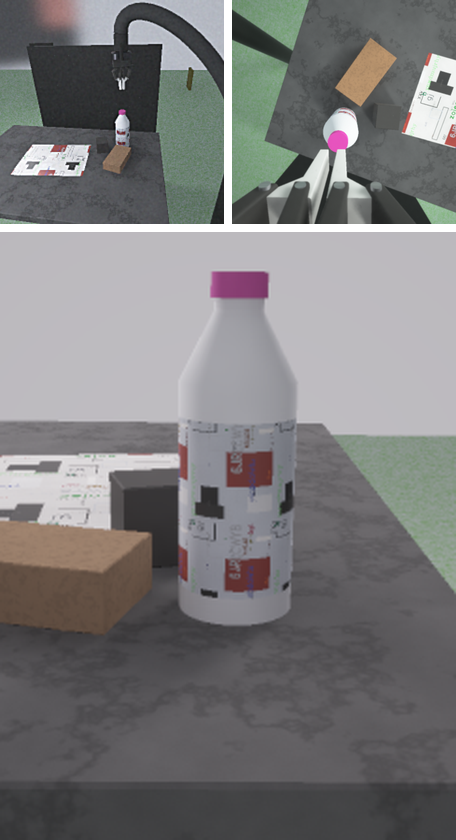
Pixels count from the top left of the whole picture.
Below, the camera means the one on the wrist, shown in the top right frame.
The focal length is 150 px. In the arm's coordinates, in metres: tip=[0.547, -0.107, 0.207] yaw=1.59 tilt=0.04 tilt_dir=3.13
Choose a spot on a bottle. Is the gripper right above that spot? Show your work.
Bottle: pixel (341, 125)
Spot straight below the gripper: (344, 118)
Error right in the image: about -0.002 m
Error up in the image: about -0.008 m
Image right, in the arm's axes = (cos(yaw), sin(yaw)) = (cos(1.59), sin(1.59)) = (-0.019, 1.000)
Image up, in the arm's axes = (-sin(yaw), cos(yaw)) = (-1.000, -0.019)
Move = error right * image right + error up * image up = -0.002 * (-0.019, 1.000) + (-0.008) * (-1.000, -0.019) = (0.008, -0.002) m
Goal = tip + move = (0.547, -0.107) + (0.008, -0.002) = (0.555, -0.109) m
Distance to move = sqrt(0.008^2 + (-0.002)^2) = 0.008 m
Lined up (within 0.02 m)? 0.008 < 0.02, so yes
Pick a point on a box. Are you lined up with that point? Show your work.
Box: pixel (365, 72)
Spot straight below the gripper: (344, 118)
Error right in the image: about 0.046 m
Error up in the image: about 0.089 m
Image right, in the arm's axes = (cos(yaw), sin(yaw)) = (cos(1.59), sin(1.59)) = (-0.019, 1.000)
Image up, in the arm's axes = (-sin(yaw), cos(yaw)) = (-1.000, -0.019)
Move = error right * image right + error up * image up = 0.046 * (-0.019, 1.000) + 0.089 * (-1.000, -0.019) = (-0.090, 0.044) m
Goal = tip + move = (0.547, -0.107) + (-0.090, 0.044) = (0.457, -0.063) m
Distance to move = sqrt((-0.090)^2 + 0.044^2) = 0.100 m
Lined up (within 0.02 m)? 0.100 >= 0.02, so no
